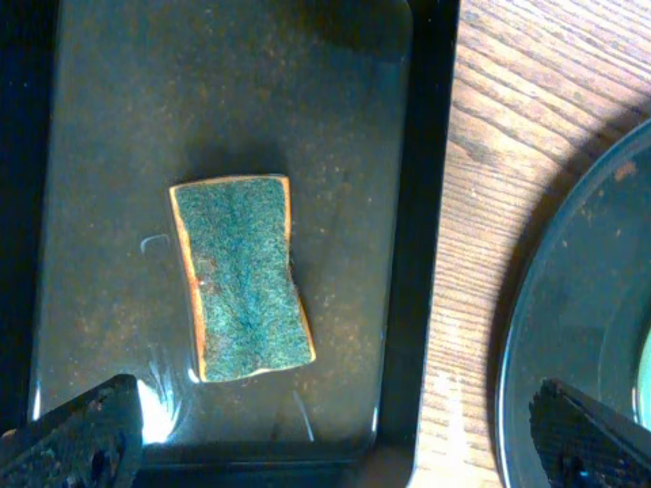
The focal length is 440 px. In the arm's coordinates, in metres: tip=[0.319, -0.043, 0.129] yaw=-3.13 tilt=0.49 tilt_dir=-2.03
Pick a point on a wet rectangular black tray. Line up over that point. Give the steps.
Wet rectangular black tray: at (16, 228)
Where the gripper would land: (278, 312)
Error right in the image ~ -0.112 m
Error up in the image ~ 0.037 m
Image right, in the arm's axes = (cos(yaw), sin(yaw)) = (cos(-3.13), sin(-3.13)) = (-1.000, -0.012)
Image up, in the arm's axes = (-sin(yaw), cos(yaw)) = (0.012, -1.000)
Move = error right * image right + error up * image up = -0.112 * (-1.000, -0.012) + 0.037 * (0.012, -1.000) = (0.112, -0.036) m
New position = tip + move = (0.319, -0.043) + (0.112, -0.036) = (0.431, -0.079) m
Distance to move = sqrt(0.112**2 + (-0.036)**2) = 0.118 m
Lined up to begin with (within 0.02 m)? 0.118 >= 0.02, so no
